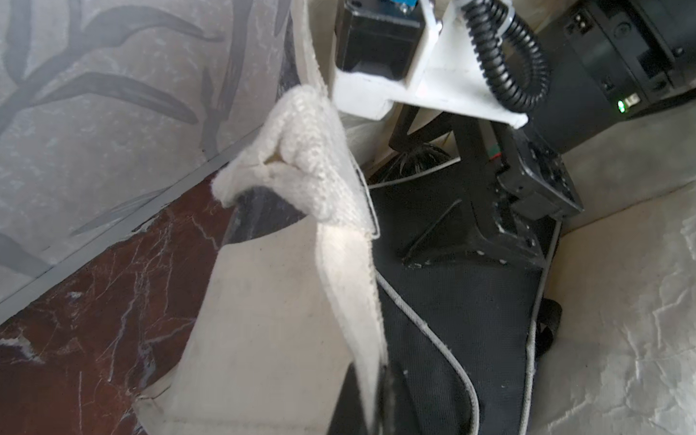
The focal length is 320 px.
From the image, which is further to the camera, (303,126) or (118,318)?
(118,318)

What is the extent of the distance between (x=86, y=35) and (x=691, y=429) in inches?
18.12

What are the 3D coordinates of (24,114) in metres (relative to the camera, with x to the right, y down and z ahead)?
(-0.256, -0.078, 0.277)

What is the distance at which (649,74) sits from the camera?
0.122 m

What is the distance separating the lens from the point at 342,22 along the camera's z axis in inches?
4.61

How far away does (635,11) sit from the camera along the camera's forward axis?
4.53 inches

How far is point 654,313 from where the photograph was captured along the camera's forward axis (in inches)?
7.05

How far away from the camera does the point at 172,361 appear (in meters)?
0.332

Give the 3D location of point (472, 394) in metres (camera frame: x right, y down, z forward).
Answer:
(0.079, 0.104, 0.206)

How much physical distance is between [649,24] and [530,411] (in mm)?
224

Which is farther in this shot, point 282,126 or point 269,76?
point 269,76

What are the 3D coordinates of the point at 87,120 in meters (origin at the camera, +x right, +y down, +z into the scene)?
(-0.235, -0.084, 0.312)

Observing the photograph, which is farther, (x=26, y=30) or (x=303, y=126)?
(x=26, y=30)

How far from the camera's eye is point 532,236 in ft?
0.523

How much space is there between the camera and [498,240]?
0.143 metres

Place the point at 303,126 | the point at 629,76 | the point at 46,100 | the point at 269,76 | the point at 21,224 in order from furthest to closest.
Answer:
1. the point at 269,76
2. the point at 21,224
3. the point at 46,100
4. the point at 629,76
5. the point at 303,126

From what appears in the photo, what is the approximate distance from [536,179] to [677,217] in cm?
12.5

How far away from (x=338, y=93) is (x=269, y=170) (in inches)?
2.16

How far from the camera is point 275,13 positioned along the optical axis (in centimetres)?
37.3

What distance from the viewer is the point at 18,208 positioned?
322 mm

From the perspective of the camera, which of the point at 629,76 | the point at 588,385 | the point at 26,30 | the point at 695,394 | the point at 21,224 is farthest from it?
the point at 21,224

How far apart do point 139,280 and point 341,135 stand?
13.81 inches

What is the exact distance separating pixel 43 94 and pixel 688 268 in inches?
18.32
